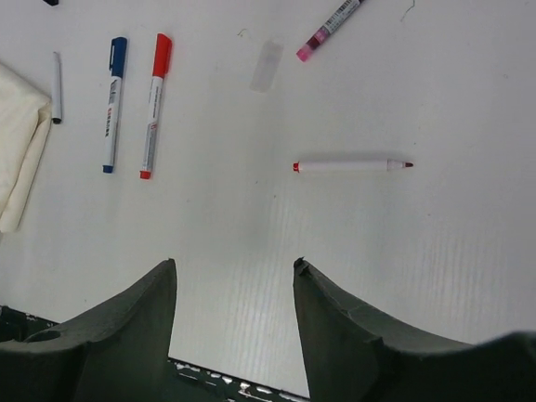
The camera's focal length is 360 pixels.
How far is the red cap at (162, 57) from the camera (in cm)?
34.2
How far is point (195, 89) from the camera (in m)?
0.34
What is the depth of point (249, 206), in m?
0.32
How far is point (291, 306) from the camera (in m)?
0.30
